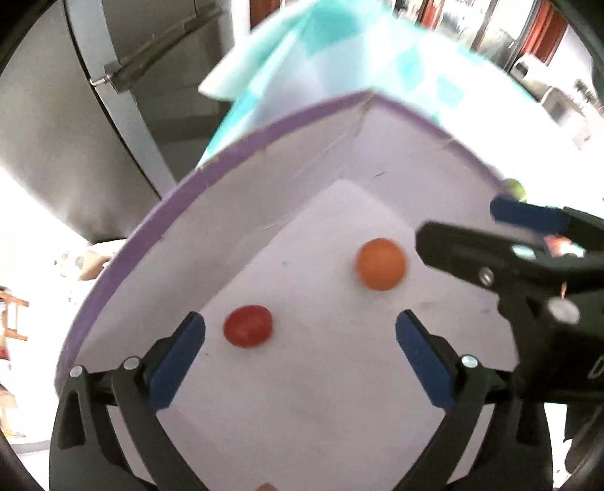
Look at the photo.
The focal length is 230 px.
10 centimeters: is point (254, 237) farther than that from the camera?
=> yes
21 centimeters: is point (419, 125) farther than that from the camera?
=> no
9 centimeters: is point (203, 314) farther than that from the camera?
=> yes
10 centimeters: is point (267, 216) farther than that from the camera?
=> yes
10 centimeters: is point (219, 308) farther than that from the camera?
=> yes
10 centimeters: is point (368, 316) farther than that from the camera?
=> yes
